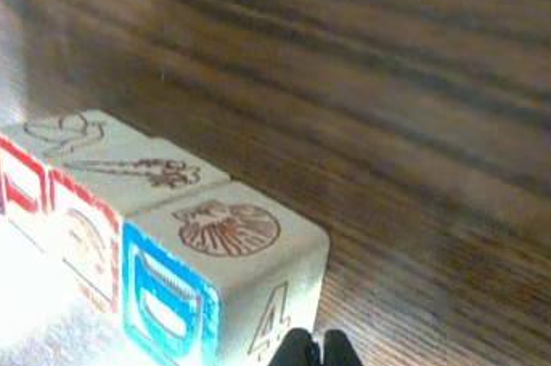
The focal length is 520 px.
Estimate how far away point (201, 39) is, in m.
0.12
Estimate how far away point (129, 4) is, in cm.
13.5
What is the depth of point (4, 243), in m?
0.24
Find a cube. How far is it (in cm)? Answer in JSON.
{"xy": [224, 254], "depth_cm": 9.7}
